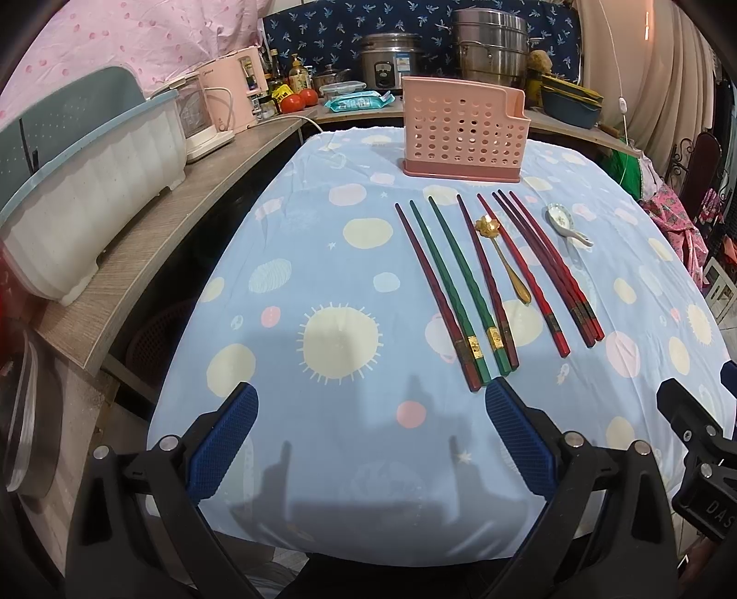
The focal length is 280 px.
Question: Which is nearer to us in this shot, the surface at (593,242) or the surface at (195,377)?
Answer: The surface at (195,377).

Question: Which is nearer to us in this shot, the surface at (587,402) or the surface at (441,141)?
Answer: The surface at (587,402).

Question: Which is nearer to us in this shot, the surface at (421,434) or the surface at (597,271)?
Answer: The surface at (421,434).

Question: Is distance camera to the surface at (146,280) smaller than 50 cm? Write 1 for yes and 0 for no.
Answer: 1

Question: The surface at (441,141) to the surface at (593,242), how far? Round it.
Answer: Approx. 24 cm.

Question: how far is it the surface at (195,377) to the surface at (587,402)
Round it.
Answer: Approx. 32 cm.

